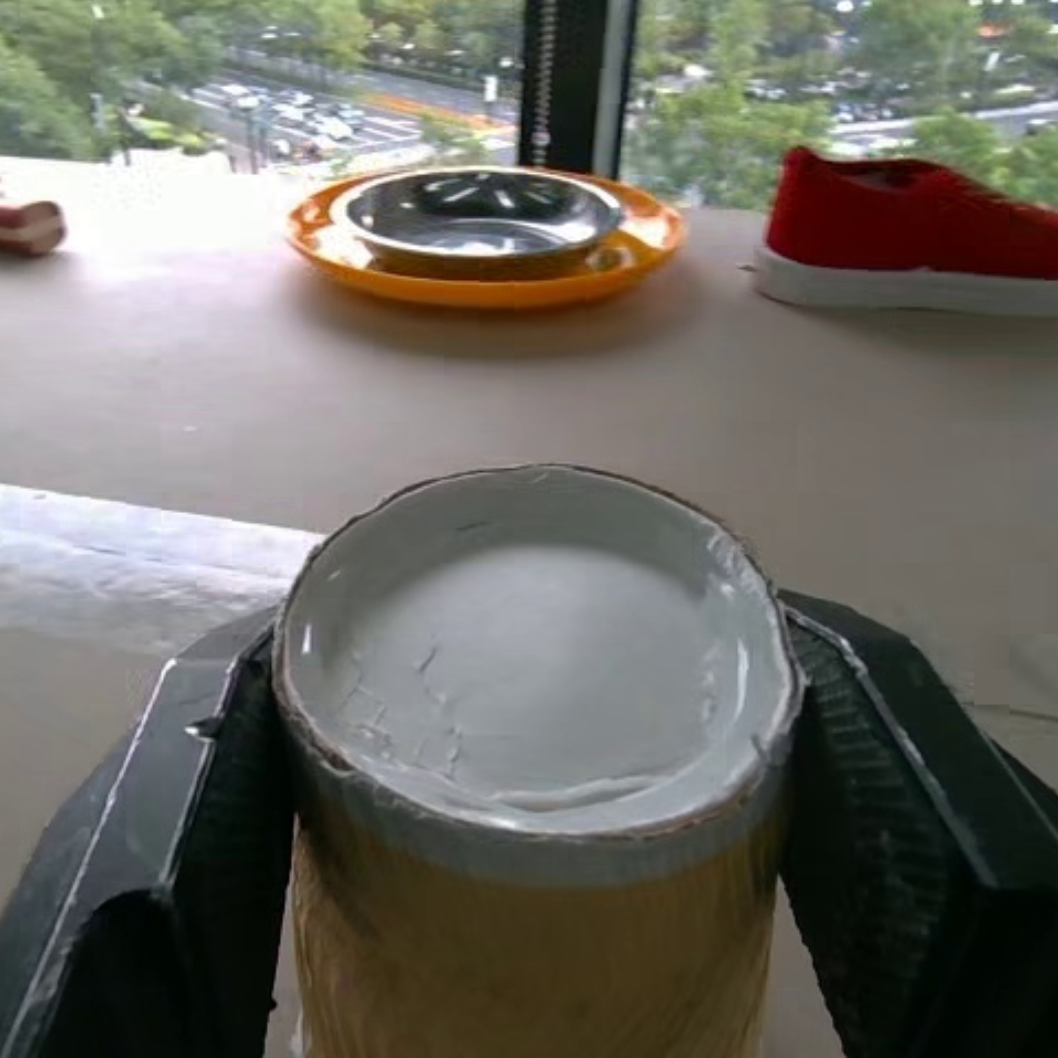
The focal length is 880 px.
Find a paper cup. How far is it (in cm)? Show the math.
Position in the image: (540, 683)
Endpoints: (299, 762), (783, 762)
Apparent size = 783 − 299 = 484 px
Real size ≈ 4.1 cm
Depth = focal length × real size ÷ apparent size = 880 × 4.1 ÷ 484 = 7.5 cm
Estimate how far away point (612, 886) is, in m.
0.068
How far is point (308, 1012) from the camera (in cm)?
9.4
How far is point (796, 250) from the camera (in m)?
0.411
